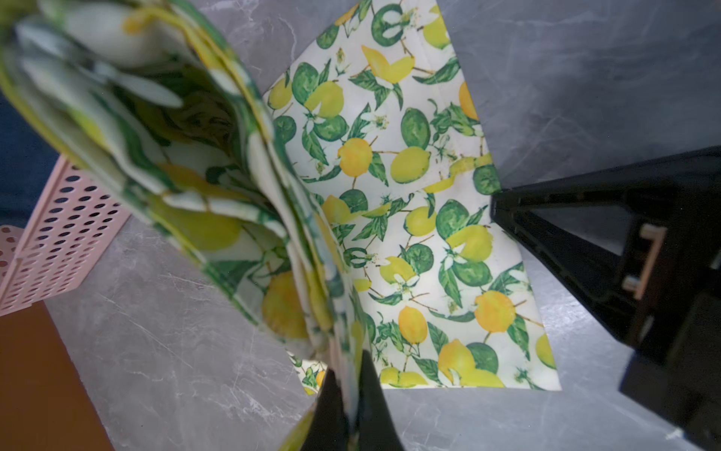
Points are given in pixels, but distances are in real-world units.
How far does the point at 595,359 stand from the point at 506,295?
0.060 m

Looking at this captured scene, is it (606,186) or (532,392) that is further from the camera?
(532,392)

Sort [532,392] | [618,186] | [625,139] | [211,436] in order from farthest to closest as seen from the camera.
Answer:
[211,436] → [532,392] → [625,139] → [618,186]

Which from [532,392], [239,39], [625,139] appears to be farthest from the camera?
[239,39]

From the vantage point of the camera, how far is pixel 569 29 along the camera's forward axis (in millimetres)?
134

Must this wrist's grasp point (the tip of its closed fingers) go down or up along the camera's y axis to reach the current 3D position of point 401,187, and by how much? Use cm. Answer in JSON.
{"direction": "up", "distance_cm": 7.1}

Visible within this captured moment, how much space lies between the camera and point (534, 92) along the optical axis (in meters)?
0.142

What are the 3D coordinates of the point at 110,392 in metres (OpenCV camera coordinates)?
(-0.358, 0.238, 0.375)

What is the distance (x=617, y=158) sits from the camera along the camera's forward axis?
13.3 cm

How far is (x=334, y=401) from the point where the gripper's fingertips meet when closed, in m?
0.027

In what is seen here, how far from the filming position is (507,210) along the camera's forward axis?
5.42 inches

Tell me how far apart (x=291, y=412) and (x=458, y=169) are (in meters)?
0.253

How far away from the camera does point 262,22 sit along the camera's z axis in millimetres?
199

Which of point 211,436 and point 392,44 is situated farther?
point 211,436

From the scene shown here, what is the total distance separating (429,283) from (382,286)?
0.032 m

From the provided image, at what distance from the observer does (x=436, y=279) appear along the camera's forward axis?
0.166 m

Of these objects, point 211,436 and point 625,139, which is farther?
point 211,436

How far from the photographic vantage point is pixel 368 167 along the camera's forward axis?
16.9 centimetres

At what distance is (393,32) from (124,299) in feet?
1.365

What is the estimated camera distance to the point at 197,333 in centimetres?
28.1

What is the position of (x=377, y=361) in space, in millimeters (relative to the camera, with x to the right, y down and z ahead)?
(19, 99, 191)

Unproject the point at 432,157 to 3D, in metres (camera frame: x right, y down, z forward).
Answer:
(0.050, -0.037, 0.157)

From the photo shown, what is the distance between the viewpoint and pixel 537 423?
16.5cm

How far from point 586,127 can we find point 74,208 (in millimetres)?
399

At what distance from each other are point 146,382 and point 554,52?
516 millimetres

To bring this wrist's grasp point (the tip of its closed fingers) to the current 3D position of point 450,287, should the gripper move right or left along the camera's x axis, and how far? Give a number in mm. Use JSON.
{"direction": "right", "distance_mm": 65}

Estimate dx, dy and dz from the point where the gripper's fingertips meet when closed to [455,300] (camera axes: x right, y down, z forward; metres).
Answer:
(0.068, -0.002, 0.070)
